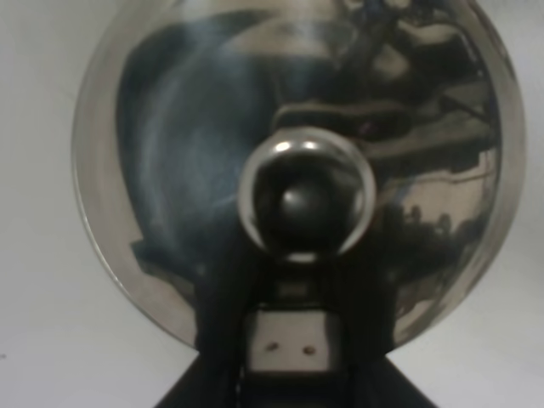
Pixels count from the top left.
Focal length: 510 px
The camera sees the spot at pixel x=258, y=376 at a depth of 9.1 cm.
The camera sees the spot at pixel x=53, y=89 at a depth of 28.8 cm.
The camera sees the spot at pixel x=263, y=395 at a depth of 8.5 cm.
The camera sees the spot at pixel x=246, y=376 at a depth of 9.1 cm.
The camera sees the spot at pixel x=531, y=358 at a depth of 19.3 cm.
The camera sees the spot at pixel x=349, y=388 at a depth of 8.7 cm.
